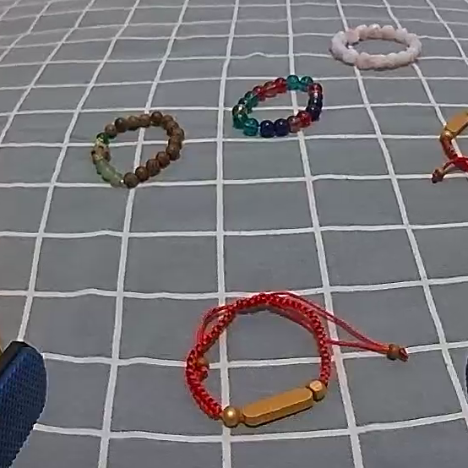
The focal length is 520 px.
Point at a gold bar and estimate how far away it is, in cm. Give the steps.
Position in the image: (299, 399)
Opposite edges: (242, 418), (313, 394)
Size in the image = sqrt((313 - 242)^2 + (418 - 394)^2) = 75 px
Actual size: about 3.0 cm
Distance from the camera = focal length * actual size / size in the image = 520 * 3.0 / 75 = 20.8 cm
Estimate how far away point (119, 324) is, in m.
0.232
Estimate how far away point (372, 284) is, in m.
0.246
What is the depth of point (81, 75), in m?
0.381
